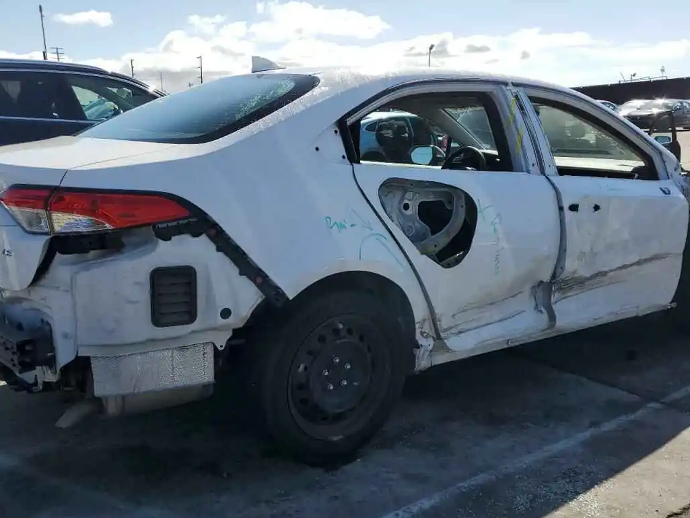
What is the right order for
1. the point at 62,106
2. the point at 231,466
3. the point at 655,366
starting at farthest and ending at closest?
the point at 62,106 > the point at 655,366 > the point at 231,466

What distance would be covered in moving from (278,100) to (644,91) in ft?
152

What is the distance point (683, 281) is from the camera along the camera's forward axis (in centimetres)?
483

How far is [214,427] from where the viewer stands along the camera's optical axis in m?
3.58

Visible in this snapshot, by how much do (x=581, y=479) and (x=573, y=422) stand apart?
61cm

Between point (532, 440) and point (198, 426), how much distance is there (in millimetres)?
1614

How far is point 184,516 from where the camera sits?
2820mm

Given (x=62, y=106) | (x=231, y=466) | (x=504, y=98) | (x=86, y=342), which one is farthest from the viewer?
(x=62, y=106)

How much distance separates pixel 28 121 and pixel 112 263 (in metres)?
4.80

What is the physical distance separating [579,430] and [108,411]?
7.38ft

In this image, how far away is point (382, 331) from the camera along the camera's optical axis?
3.20m

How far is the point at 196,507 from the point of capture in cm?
288

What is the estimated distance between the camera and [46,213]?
258cm

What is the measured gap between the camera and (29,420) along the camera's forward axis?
364cm

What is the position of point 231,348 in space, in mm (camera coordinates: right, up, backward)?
(-473, -372, -3070)

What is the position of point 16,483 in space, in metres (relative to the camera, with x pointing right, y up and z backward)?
(-1.35, -0.93, -3.04)

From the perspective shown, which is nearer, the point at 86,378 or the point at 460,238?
the point at 86,378

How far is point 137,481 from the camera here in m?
3.07

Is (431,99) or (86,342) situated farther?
(431,99)

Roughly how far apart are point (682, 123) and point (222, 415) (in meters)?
31.4

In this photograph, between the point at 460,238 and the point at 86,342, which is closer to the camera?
the point at 86,342

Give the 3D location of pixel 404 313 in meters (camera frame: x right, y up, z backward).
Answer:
(0.27, -0.25, -3.32)

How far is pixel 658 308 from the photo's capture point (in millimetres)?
4648
